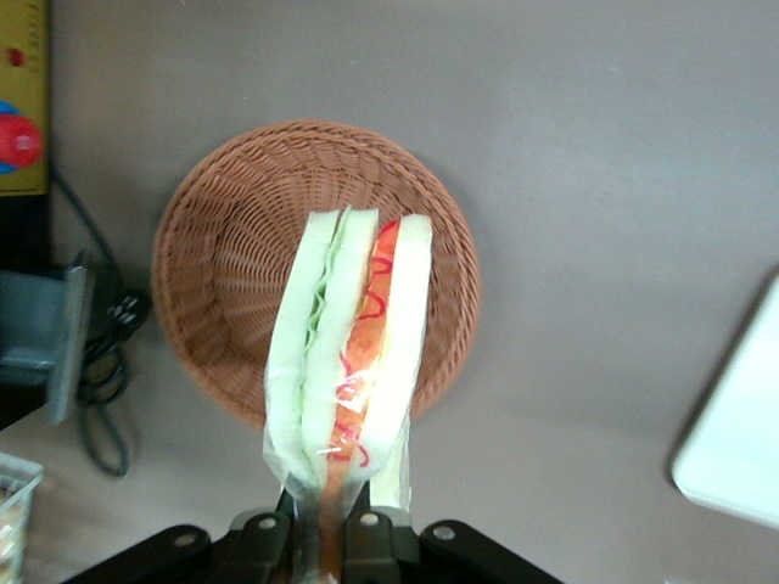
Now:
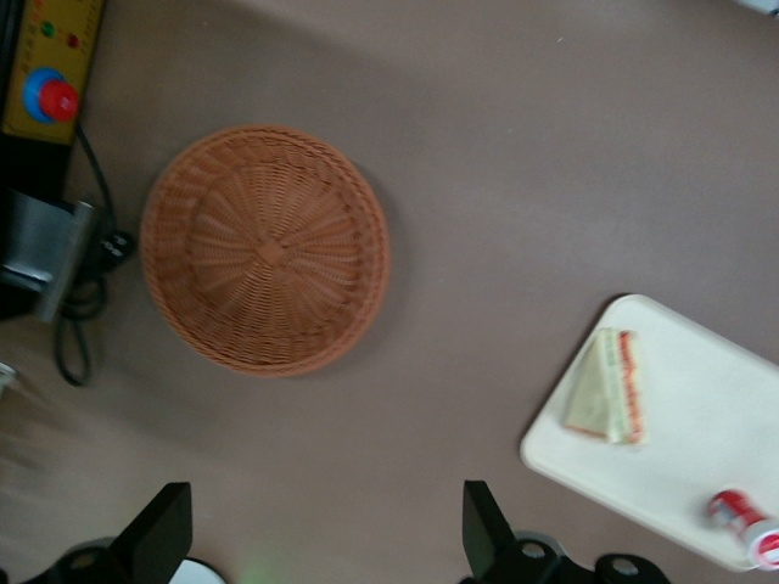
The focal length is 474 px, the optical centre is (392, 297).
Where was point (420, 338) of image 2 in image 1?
[525, 360]
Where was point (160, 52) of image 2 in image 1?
[132, 52]
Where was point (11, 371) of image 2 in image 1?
[41, 469]
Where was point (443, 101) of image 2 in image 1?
[516, 44]
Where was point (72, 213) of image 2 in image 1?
[62, 281]
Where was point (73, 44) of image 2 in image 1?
[18, 62]
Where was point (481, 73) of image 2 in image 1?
out of view
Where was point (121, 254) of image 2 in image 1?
[134, 318]
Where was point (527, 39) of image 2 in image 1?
out of view
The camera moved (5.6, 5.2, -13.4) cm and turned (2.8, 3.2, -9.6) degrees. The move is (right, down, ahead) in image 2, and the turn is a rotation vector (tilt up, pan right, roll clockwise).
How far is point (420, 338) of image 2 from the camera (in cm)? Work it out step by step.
Match in image 1: (525, 360)
Lens distortion: small
With the camera's turn undone = (525, 360) rotated by (-2.8, -3.2, 9.6) degrees = (484, 402)
Shift in x = 484 - 420 = 64 px
Pixels from centre = 484 - 392 = 92 px
Depth = (focal length * move right - pixels from centre * move ahead) / shift = (474 * 5.6 - 92 * (-13.4)) / 64 = (2654.4 - (-1232.8)) / 64 = 3887.2 / 64 = 60.7 cm
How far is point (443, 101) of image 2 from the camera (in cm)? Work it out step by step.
Match in image 1: (516, 44)
Lens distortion: small
With the camera's turn undone = (516, 44) rotated by (-2.8, -3.2, 9.6) degrees = (523, 97)
Shift in x = 523 - 443 = 80 px
Pixels from centre = 523 - 392 = 131 px
Depth = (focal length * move right - pixels from centre * move ahead) / shift = (474 * 5.6 - 131 * (-13.4)) / 80 = (2654.4 - (-1755.4)) / 80 = 4409.8 / 80 = 55.1 cm
